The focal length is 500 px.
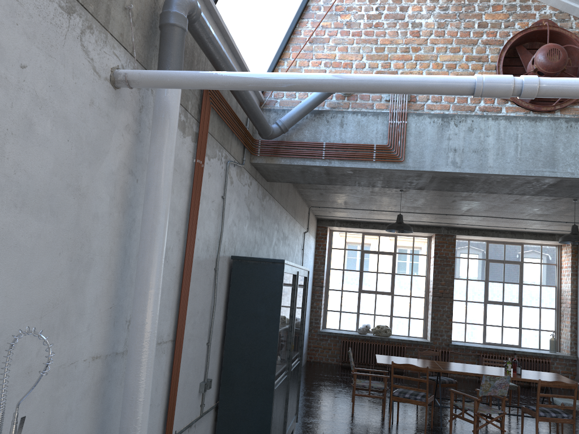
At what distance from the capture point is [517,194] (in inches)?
251

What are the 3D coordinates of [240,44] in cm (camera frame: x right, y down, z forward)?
(-49, -174, 505)

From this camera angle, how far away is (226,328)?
514cm

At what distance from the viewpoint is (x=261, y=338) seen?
16.6 feet

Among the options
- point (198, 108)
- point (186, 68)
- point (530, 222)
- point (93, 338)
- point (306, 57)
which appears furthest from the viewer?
point (530, 222)

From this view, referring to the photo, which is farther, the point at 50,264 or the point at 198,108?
the point at 198,108

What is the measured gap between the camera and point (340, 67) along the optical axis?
19.7ft

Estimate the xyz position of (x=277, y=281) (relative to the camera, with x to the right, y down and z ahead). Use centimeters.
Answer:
(-12, 66, 511)

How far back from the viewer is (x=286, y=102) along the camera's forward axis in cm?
604

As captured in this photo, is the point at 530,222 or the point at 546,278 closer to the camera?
the point at 530,222

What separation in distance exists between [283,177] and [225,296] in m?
1.98

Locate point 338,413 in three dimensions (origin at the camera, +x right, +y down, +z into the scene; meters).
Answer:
(0.82, 3.24, 8.27)

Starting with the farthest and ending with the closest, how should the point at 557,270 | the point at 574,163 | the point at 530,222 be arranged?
the point at 557,270 → the point at 530,222 → the point at 574,163

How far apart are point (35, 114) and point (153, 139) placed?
0.82 meters

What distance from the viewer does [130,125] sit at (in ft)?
9.70

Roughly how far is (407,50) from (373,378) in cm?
821

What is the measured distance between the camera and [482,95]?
244 centimetres

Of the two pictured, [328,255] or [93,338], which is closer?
[93,338]

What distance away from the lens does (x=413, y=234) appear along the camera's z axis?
1422 cm

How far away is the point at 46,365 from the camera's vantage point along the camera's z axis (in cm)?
190

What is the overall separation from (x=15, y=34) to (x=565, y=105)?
544 cm

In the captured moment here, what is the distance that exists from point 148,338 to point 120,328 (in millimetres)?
342

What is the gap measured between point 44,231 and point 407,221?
11465 millimetres
